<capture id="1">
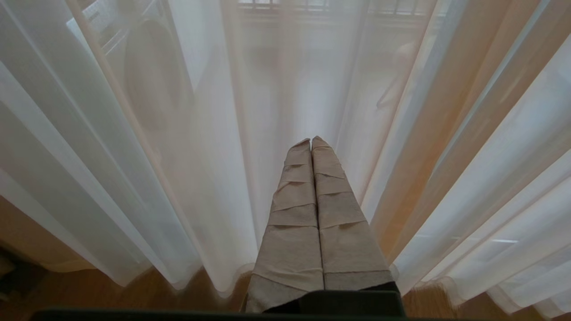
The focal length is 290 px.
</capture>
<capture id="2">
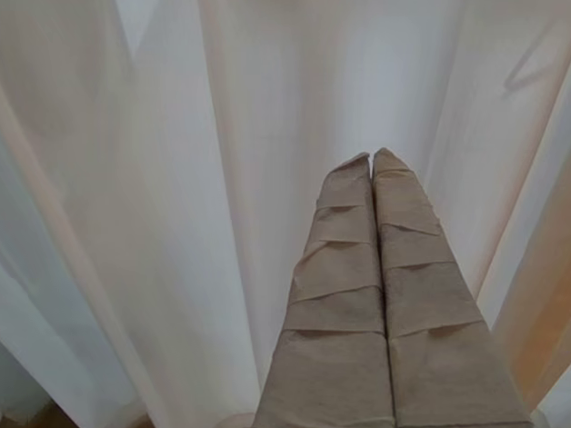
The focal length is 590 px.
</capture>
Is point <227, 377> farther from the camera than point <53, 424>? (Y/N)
N
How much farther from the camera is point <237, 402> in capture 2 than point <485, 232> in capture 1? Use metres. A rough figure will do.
0.25 m
